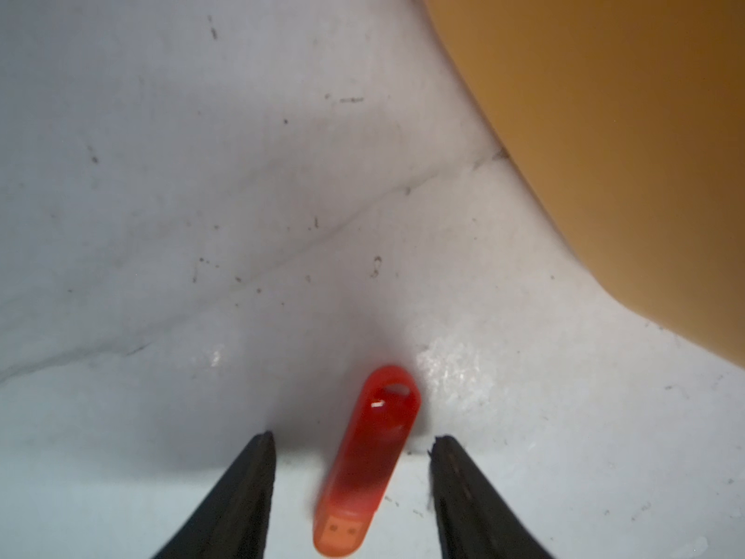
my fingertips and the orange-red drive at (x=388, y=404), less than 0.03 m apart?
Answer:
Yep
